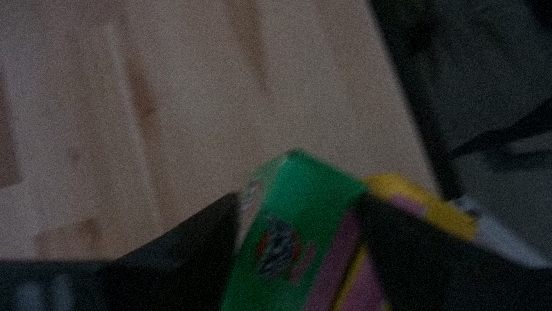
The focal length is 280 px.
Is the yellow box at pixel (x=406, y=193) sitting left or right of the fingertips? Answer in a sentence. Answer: The yellow box at pixel (x=406, y=193) lies to the gripper's right.
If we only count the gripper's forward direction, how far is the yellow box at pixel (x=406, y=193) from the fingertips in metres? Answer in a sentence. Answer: The approach depth from the fingertips to the yellow box at pixel (x=406, y=193) is about 0.007 m.
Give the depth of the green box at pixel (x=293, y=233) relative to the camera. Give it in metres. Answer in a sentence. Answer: From the viewpoint of this photo, the green box at pixel (x=293, y=233) is 0.108 m away.
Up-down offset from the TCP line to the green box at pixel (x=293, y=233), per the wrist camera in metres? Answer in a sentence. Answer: On the wrist cam picture, the green box at pixel (x=293, y=233) is away from where the fingers aim, vertically, by 0.009 m down.
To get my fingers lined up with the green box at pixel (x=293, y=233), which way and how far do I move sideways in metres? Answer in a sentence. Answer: The left-right offset of the green box at pixel (x=293, y=233) with respect to the end effector is 0.004 m to the left.
